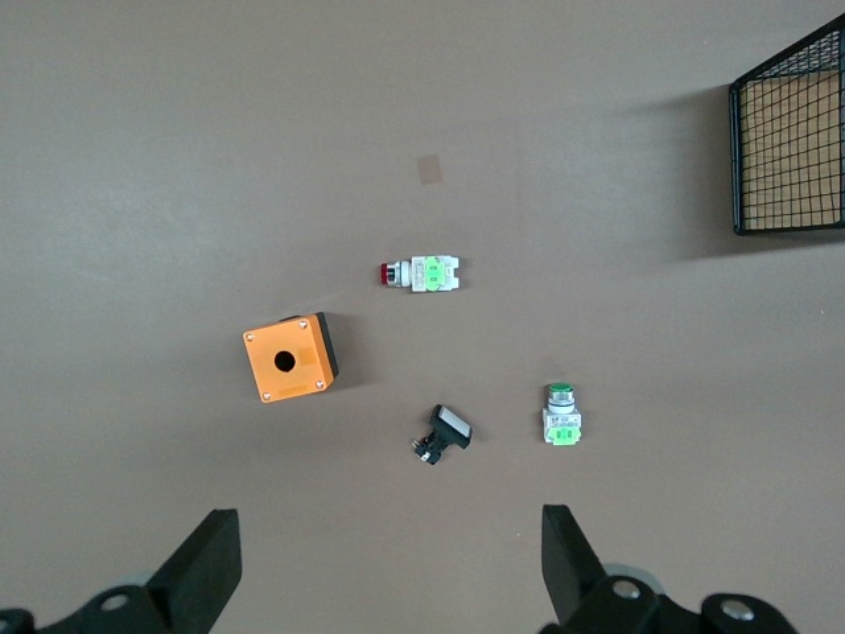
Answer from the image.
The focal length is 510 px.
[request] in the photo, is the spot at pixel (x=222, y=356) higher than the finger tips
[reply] yes
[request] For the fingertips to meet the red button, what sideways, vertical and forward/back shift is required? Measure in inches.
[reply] right 0.3, up 3.1 and forward 15.1
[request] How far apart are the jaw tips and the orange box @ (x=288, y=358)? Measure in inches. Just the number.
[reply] 15.4
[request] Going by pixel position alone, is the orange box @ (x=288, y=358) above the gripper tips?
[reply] yes
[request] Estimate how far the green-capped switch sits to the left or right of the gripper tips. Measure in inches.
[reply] right 6.1
